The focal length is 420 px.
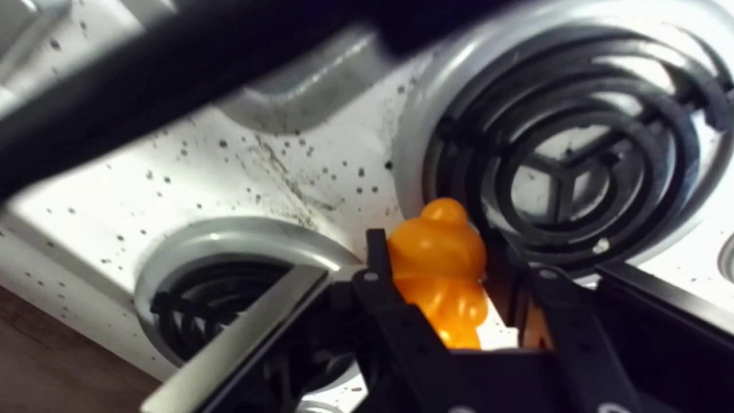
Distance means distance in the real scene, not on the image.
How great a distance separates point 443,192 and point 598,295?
0.220ft

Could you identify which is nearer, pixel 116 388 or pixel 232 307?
pixel 232 307

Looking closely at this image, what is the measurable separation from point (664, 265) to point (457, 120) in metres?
0.138

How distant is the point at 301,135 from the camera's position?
17.1cm

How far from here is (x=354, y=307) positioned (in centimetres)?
11.8

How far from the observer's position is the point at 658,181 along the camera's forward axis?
0.531ft

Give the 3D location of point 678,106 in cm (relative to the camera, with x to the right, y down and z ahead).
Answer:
(11.1, -3.6, 14.9)

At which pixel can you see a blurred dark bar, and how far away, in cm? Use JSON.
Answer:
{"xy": [172, 69], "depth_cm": 15.7}

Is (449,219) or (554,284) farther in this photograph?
(449,219)

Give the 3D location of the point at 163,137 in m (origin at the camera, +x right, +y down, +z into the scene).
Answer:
(-0.084, -0.029, 0.174)

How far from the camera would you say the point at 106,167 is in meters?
0.183

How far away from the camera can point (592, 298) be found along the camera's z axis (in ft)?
0.397

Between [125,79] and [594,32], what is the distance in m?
0.169

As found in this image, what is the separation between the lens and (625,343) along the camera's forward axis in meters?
0.117

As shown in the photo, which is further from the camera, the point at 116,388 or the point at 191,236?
the point at 116,388

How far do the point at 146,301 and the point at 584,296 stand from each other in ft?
0.647

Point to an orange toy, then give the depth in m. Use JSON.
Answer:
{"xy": [438, 269], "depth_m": 0.151}

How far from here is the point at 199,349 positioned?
0.229 m

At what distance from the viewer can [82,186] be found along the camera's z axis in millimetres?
189
